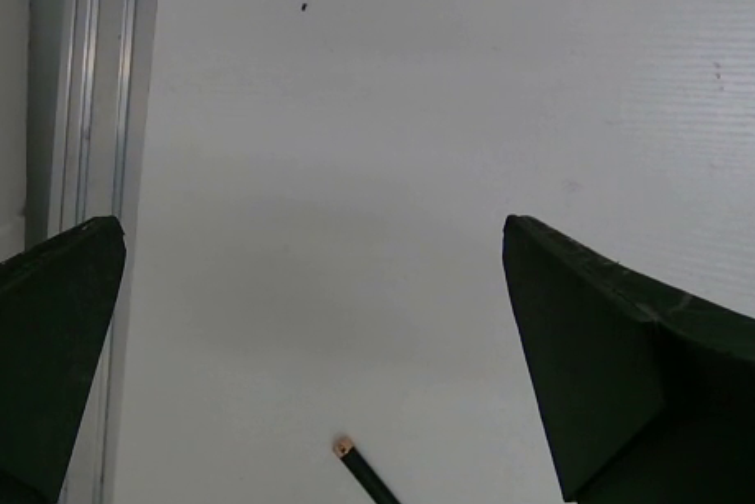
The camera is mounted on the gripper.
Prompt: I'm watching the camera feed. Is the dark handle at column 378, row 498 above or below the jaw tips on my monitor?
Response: Below

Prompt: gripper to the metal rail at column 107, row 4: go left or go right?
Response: left

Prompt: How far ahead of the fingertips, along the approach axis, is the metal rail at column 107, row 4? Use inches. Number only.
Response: 10.4

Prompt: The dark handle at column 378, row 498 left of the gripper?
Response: No

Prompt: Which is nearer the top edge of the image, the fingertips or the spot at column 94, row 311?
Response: The fingertips

